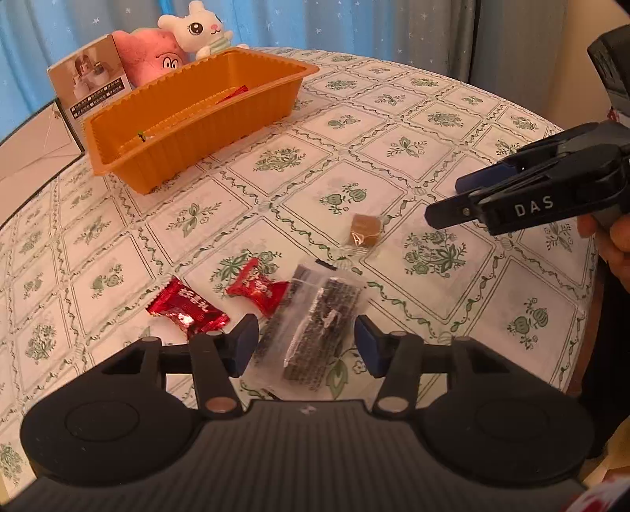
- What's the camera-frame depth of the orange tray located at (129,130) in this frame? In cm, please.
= 35.3
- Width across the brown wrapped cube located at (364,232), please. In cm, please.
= 2.3
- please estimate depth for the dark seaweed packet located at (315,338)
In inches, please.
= 5.9
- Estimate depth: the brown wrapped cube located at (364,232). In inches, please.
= 8.0
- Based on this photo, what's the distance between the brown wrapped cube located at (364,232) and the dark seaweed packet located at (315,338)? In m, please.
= 0.086
